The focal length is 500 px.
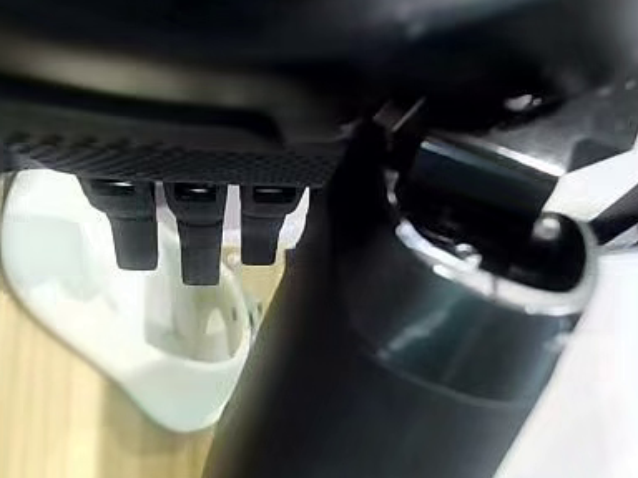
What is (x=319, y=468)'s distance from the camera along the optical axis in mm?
66

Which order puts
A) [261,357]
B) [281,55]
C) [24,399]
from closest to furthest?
[281,55] < [261,357] < [24,399]

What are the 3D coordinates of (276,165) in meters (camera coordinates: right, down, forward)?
(-0.006, -0.011, 0.075)

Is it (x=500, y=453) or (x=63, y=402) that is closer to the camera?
(x=500, y=453)

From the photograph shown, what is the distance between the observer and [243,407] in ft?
0.252

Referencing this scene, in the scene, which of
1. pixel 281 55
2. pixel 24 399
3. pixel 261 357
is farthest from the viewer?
pixel 24 399

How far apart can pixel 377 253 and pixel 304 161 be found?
20 millimetres

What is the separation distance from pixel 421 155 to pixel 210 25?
28 mm

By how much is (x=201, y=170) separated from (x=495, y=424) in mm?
53

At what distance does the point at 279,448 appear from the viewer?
6.9 centimetres

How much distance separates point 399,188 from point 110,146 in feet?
0.124

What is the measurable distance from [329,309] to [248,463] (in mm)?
29

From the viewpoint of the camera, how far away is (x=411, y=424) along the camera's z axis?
61 millimetres

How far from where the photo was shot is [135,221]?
0.143m

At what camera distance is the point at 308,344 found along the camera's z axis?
6.6 cm

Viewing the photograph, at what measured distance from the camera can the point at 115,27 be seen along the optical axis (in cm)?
4.7

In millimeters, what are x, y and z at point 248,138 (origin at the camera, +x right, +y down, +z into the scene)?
(-9, -12, 62)

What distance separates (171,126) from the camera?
58 mm

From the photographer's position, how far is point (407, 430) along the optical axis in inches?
2.41

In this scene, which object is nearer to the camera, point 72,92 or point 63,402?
point 72,92

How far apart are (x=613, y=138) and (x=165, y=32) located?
5.4cm

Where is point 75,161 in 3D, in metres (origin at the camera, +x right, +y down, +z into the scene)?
(-0.037, -0.012, 0.073)

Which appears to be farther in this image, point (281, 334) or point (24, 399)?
point (24, 399)
